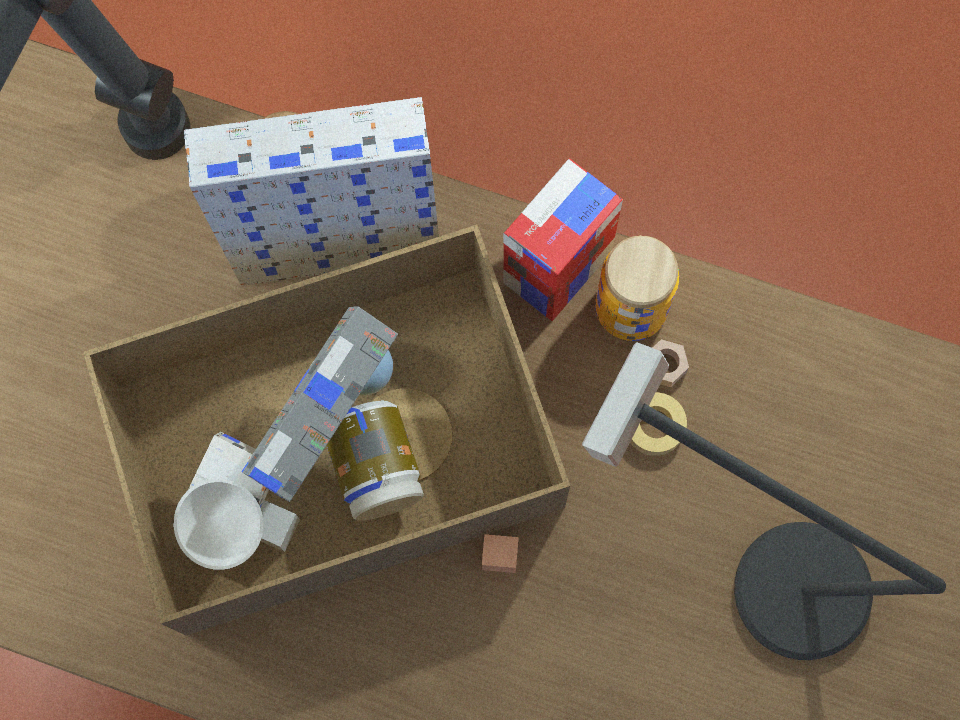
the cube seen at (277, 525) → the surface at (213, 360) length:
0.19 metres
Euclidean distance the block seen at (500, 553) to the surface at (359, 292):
0.29 metres
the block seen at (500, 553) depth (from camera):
1.51 metres
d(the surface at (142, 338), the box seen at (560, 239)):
0.39 metres
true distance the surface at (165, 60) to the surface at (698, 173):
0.82 metres
